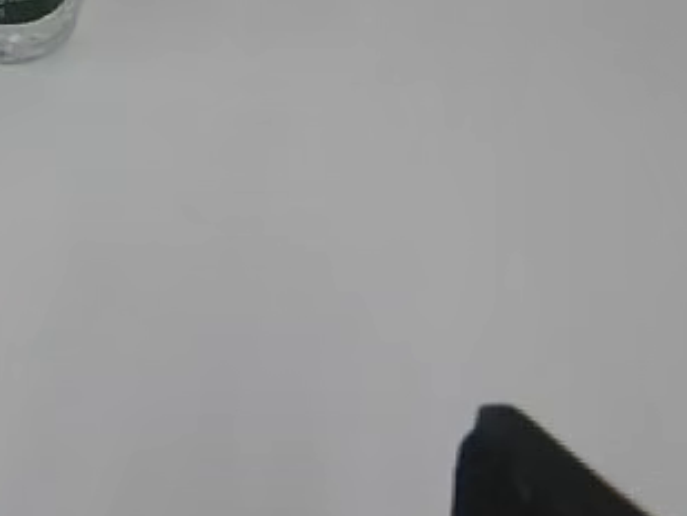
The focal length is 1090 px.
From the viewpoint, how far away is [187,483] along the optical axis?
365mm

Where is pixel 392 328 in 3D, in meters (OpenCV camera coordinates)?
(0.018, 0.027, 0.422)

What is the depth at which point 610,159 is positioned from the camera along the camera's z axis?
50.3 cm

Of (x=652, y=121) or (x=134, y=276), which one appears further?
(x=652, y=121)

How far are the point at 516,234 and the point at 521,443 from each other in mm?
364

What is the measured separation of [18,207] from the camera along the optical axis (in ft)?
1.362

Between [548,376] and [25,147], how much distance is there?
0.224 m

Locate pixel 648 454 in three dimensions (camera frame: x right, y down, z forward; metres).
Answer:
(0.108, 0.070, 0.416)

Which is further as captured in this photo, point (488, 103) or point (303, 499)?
point (488, 103)

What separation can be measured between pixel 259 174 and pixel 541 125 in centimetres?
13.7

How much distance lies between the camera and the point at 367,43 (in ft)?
1.689

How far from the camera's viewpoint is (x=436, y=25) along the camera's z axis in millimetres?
533

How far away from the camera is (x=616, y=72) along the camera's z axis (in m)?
0.539

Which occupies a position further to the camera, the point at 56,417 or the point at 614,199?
the point at 614,199

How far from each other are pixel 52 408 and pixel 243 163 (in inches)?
5.42

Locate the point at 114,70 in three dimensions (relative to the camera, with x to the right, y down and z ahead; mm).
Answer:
(-100, -83, 469)

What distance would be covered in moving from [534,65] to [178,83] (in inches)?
6.76

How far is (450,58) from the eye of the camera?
0.521 m

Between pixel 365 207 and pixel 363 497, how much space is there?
127mm

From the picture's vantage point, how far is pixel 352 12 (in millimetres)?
525

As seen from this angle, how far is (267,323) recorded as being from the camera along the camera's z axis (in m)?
0.410
